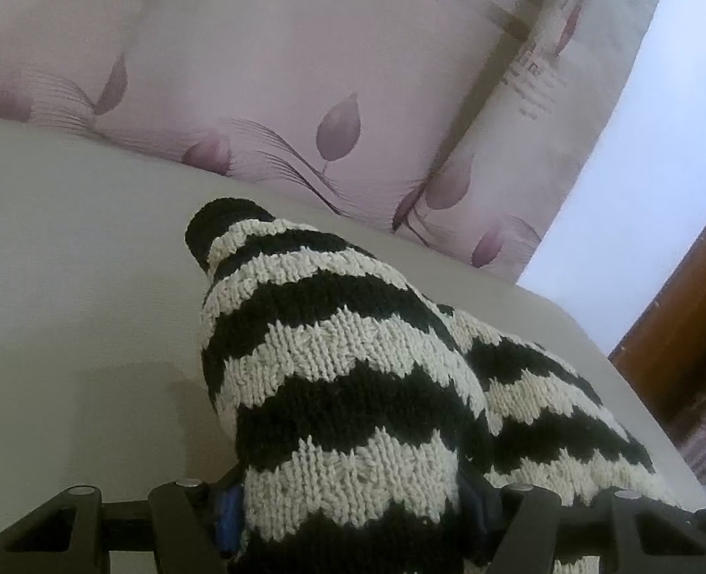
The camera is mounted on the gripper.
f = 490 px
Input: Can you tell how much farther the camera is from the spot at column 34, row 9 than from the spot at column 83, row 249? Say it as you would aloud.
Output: Five centimetres.
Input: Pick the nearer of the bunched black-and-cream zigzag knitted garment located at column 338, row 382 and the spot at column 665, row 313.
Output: The bunched black-and-cream zigzag knitted garment located at column 338, row 382.
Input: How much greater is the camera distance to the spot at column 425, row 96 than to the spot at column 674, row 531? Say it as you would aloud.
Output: Fifty centimetres.
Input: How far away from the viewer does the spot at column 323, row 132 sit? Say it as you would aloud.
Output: Fifty-six centimetres.
